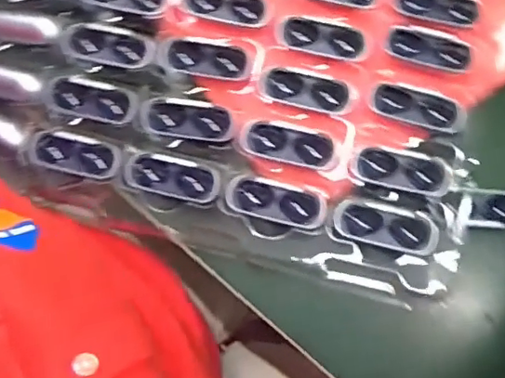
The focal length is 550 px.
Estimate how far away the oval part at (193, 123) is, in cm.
36.5
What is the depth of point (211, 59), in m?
0.364
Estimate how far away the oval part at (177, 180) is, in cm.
36.0
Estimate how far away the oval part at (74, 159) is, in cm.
36.9
